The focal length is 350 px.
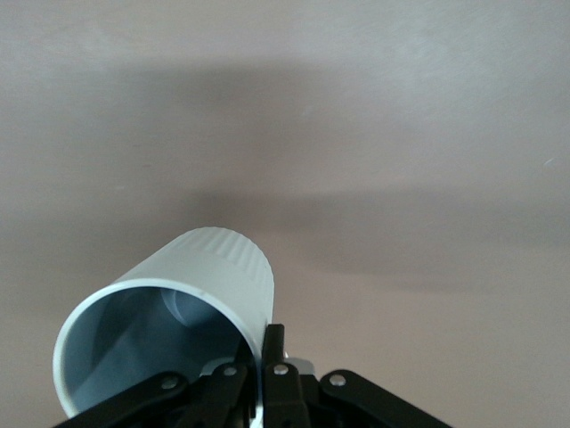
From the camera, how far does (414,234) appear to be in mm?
294

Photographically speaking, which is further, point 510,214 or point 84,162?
point 84,162

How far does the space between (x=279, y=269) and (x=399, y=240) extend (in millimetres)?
112

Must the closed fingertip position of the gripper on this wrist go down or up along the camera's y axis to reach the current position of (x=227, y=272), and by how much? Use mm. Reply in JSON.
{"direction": "up", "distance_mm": 36}

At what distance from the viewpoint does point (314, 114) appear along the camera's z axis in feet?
0.876

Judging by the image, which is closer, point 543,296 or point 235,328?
point 235,328

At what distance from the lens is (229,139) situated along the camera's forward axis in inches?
11.12

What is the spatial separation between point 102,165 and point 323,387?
0.926ft

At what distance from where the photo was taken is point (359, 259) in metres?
0.310

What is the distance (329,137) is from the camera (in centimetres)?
27.2

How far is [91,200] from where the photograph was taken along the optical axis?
12.60 inches

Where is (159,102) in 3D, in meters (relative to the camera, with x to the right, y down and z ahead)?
(-0.103, -0.091, 0.278)

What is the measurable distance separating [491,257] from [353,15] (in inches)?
8.84

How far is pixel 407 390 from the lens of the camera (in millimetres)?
362

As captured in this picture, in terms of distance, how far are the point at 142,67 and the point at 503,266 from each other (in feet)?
1.122

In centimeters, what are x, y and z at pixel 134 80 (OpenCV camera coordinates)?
(-12.2, -10.8, 27.3)

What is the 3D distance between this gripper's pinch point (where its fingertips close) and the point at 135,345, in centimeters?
6.6

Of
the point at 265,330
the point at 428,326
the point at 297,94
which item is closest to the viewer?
the point at 265,330

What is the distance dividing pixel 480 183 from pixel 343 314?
16.9 cm

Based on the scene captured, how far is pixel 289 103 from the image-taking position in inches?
10.48

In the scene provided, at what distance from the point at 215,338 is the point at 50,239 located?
0.244 m

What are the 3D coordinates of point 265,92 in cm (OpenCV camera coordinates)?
(-1.6, -9.5, 26.5)

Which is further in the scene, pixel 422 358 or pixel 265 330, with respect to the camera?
pixel 422 358

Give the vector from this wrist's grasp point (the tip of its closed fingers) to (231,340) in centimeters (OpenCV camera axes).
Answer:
(-2.3, 1.5, 4.2)

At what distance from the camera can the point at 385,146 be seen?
0.885 feet

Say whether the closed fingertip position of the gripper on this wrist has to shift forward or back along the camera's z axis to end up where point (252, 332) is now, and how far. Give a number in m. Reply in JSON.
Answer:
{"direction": "back", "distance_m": 0.031}

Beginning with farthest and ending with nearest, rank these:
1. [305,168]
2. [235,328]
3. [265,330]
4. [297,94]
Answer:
1. [305,168]
2. [297,94]
3. [235,328]
4. [265,330]
